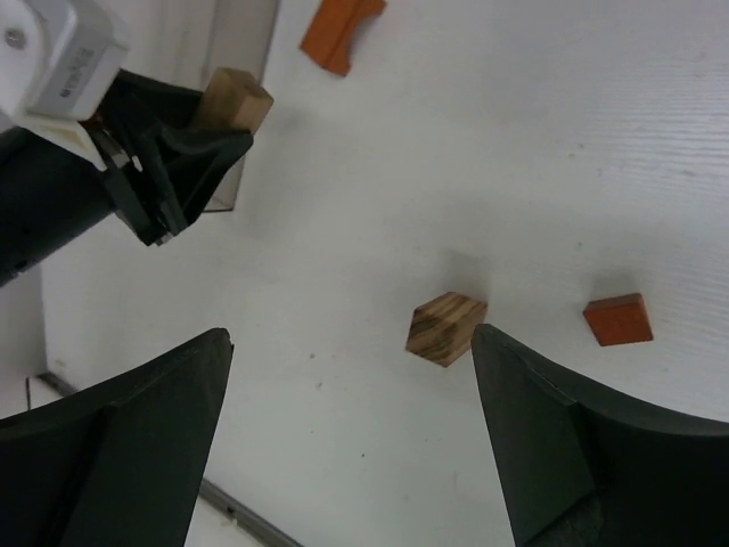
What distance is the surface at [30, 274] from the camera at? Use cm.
72.6 centimeters.

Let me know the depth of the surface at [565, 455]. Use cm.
8.0 centimeters.

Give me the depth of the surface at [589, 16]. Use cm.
25.2 centimeters.

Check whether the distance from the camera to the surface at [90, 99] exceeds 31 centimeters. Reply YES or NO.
NO.

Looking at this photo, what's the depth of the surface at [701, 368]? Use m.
0.249 meters.

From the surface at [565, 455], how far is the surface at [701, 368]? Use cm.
22.8 centimeters.

